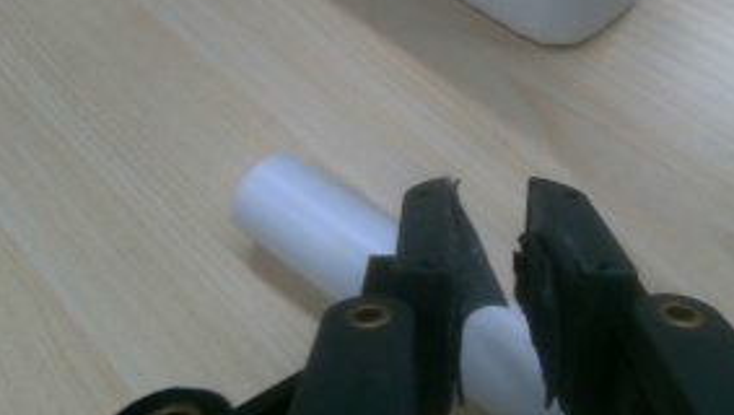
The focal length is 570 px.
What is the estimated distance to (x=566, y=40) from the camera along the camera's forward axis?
193mm

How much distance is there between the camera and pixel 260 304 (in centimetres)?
16.1

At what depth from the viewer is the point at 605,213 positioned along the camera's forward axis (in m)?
0.167

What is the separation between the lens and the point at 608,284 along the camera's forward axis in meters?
0.071

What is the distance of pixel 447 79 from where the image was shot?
199 mm

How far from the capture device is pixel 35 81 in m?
0.210

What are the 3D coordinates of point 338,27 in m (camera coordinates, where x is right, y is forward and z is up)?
(-0.010, 0.215, 0.069)

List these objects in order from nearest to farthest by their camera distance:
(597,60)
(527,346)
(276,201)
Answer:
(527,346) → (276,201) → (597,60)

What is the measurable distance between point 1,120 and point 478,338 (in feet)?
0.589

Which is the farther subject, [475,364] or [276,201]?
[276,201]

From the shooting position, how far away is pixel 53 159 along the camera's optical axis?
19.2cm

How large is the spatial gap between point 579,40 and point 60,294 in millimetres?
183

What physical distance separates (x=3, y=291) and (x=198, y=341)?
0.190ft

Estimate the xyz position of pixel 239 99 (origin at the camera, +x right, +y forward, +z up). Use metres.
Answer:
(-0.043, 0.200, 0.037)

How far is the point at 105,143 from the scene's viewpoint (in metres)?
0.194

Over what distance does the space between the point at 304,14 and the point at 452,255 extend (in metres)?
0.165

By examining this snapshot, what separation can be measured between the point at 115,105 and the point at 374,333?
0.168m

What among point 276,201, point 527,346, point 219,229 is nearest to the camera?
point 527,346

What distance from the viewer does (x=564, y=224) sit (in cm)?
8.4

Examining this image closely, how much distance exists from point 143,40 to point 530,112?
0.473ft

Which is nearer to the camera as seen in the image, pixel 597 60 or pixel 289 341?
pixel 289 341

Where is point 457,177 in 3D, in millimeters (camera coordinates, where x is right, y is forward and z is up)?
(29, 178, 10)

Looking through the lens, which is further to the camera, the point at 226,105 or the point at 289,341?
the point at 226,105
